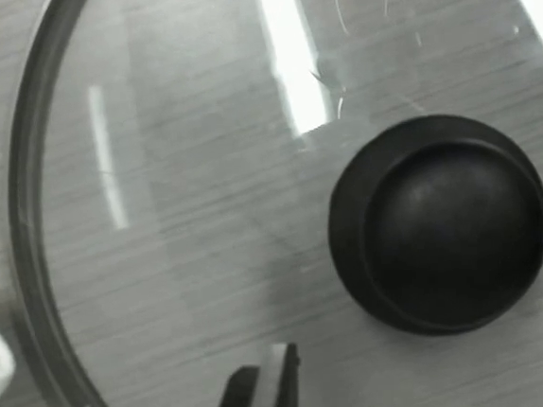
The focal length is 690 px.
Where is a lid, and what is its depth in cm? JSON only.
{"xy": [443, 165], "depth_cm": 16.4}
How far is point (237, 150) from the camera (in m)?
0.215
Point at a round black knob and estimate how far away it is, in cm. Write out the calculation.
Position in the image: (439, 214)
Opposite edges: (438, 115), (438, 333)
Span in the image = 333 - 115 = 218 px
Actual span ≈ 5.5 cm
Depth = focal length × actual span / span in the image = 690 × 5.5 / 218 = 17.4 cm
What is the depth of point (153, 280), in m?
0.222
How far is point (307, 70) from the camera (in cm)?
21.0
